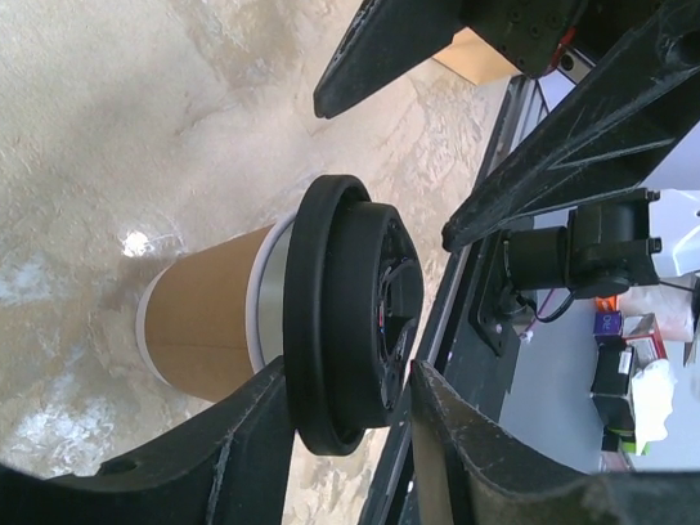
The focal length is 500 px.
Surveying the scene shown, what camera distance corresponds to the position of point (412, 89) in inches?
16.58

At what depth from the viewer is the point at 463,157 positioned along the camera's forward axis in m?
0.490

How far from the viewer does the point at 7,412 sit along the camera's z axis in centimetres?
17.9

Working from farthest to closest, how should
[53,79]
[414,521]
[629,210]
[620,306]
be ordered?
[620,306]
[629,210]
[414,521]
[53,79]

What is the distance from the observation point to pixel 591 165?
0.552 feet

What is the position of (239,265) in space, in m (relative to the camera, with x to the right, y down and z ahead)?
(-0.035, 0.001, 0.163)

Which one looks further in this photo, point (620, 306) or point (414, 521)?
point (620, 306)

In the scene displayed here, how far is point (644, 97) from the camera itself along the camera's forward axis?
0.123 meters

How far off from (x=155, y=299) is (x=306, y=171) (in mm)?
136

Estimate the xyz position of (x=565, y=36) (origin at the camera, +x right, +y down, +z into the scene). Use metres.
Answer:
(0.076, -0.080, 0.176)

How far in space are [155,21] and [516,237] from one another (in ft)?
1.235

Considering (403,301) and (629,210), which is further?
(629,210)

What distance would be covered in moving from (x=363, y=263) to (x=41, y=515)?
0.333ft

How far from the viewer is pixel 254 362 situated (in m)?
0.153

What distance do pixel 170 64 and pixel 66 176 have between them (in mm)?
77

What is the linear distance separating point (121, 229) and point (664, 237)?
397 mm

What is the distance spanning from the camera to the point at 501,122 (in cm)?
58.0

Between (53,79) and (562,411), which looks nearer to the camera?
(53,79)

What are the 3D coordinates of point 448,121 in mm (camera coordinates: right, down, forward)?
(93, -132, 470)

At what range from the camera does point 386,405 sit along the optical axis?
141mm

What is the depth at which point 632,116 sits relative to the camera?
152 millimetres

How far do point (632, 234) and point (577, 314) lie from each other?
0.351 meters

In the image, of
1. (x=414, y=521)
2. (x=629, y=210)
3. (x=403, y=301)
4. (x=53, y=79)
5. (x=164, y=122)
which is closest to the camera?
(x=403, y=301)
